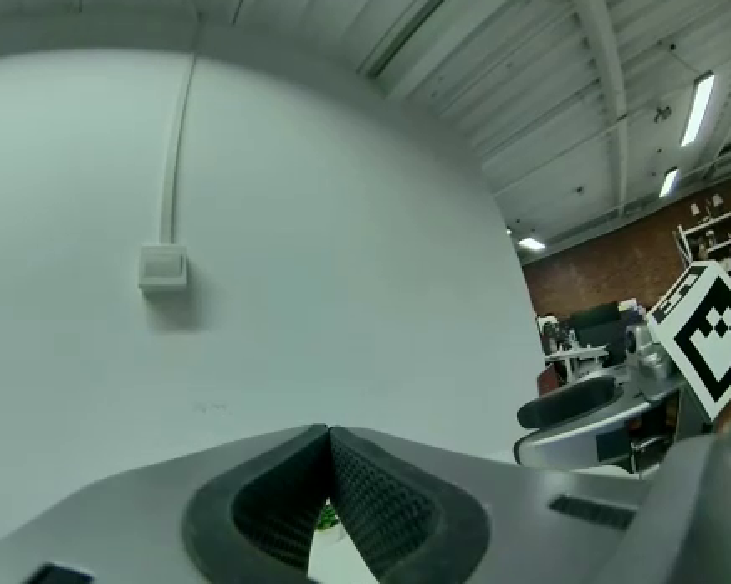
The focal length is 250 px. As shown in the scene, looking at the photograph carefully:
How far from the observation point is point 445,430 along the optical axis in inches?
30.23

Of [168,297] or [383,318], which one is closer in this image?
[168,297]

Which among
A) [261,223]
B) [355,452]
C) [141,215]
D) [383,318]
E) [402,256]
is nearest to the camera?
[355,452]

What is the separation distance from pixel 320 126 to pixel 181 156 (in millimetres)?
517

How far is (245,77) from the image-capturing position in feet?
2.213

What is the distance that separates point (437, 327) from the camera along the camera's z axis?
87.2cm

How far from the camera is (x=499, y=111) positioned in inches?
68.76

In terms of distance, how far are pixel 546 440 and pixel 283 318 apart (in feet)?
1.643

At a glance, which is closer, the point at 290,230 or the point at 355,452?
the point at 355,452

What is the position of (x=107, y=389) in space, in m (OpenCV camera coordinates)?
(-0.436, 0.166, 0.283)

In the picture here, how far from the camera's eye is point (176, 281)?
14.87 inches

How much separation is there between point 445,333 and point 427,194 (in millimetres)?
626

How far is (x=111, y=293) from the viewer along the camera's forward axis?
327mm

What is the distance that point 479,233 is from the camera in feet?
4.489

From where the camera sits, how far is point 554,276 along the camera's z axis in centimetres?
498.8

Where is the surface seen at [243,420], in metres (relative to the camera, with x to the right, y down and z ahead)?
(-0.232, 0.253, 0.420)

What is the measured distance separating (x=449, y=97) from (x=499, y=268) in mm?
1257

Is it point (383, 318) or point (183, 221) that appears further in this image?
point (383, 318)

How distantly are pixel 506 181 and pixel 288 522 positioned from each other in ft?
11.513

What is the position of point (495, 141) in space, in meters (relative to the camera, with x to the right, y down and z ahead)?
(1.237, -1.385, 2.097)

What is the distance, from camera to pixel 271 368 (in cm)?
48.8

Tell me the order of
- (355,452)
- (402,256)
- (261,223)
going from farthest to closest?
(402,256) → (261,223) → (355,452)

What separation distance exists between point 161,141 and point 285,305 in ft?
1.714
